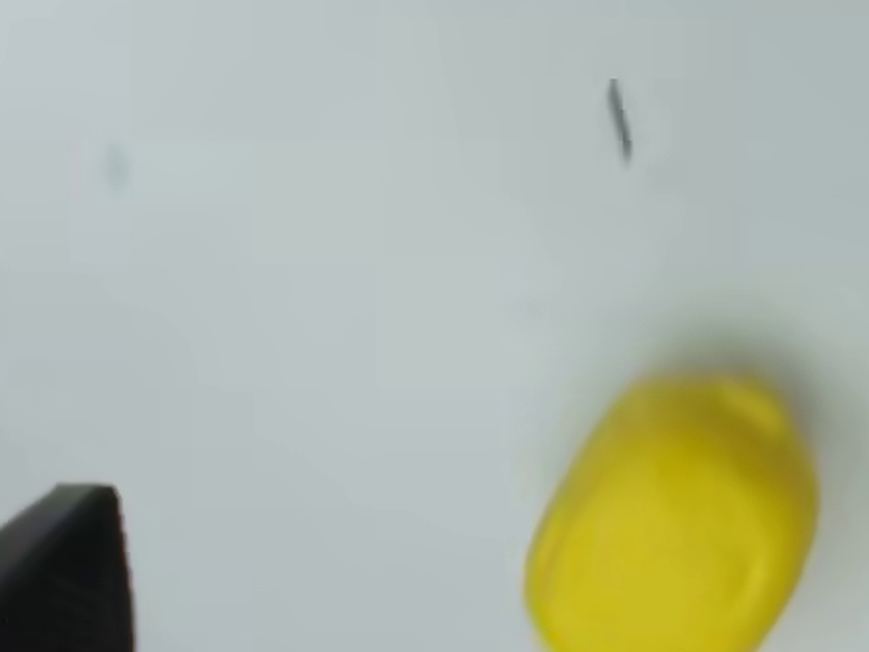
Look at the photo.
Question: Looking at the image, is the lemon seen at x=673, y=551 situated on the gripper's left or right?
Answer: Right

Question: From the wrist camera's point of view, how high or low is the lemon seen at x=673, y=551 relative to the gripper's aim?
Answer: 92 millimeters down

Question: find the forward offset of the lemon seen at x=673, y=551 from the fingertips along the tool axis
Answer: Approx. 115 millimeters

